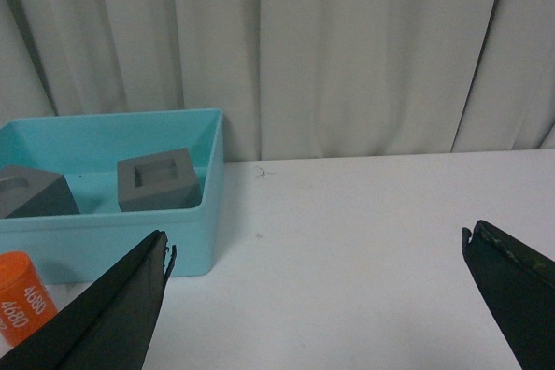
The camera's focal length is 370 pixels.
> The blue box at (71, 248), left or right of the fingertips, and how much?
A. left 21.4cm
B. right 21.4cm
A
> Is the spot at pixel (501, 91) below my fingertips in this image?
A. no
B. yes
A
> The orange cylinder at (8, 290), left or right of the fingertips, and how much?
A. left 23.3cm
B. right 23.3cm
A
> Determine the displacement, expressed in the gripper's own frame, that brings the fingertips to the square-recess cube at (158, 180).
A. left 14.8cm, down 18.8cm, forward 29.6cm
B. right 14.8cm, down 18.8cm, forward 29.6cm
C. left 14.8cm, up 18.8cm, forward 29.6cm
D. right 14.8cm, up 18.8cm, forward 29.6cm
A
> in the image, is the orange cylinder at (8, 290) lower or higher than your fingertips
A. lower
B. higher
A
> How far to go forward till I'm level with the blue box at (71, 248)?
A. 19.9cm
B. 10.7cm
A
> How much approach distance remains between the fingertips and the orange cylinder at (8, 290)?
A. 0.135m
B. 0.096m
A
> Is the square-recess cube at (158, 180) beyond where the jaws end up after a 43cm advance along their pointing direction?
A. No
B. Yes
A
